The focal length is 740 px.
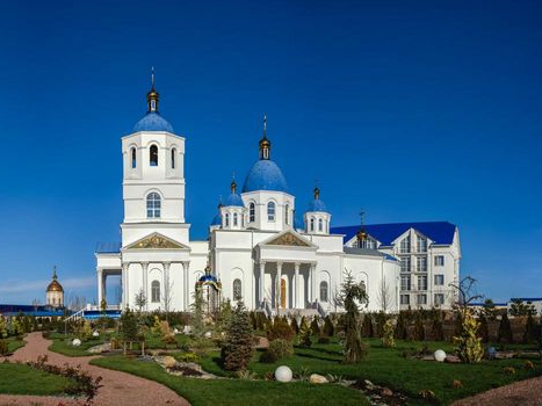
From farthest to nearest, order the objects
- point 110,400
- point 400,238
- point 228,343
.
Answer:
point 400,238 → point 228,343 → point 110,400

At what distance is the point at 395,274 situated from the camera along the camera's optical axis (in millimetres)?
72069

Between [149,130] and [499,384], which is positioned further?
[149,130]

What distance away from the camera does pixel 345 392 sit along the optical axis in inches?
705

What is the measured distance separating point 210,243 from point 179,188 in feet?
17.7

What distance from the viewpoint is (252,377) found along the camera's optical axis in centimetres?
2191

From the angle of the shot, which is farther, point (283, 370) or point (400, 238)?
point (400, 238)

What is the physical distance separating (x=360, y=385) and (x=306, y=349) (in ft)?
38.3

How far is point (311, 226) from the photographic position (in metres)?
68.7

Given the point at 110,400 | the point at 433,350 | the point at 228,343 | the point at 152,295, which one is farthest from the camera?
the point at 152,295

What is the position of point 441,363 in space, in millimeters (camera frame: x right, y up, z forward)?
(5544, -5232, 23869)

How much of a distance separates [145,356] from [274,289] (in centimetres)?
3486

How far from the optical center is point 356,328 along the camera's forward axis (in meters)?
24.6

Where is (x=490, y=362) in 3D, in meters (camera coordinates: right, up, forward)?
(7.16, -5.22, 23.88)

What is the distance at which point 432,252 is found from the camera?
76.3 meters

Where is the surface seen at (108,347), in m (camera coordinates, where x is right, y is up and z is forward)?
(-7.33, -6.55, 34.30)

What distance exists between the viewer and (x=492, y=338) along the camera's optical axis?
36.8 metres

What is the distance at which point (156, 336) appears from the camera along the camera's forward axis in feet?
132

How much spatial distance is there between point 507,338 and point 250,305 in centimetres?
2958

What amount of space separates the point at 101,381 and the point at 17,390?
2371 millimetres

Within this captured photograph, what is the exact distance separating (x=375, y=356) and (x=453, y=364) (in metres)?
4.33

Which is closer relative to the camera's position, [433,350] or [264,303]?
[433,350]

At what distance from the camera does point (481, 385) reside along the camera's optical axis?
1836cm
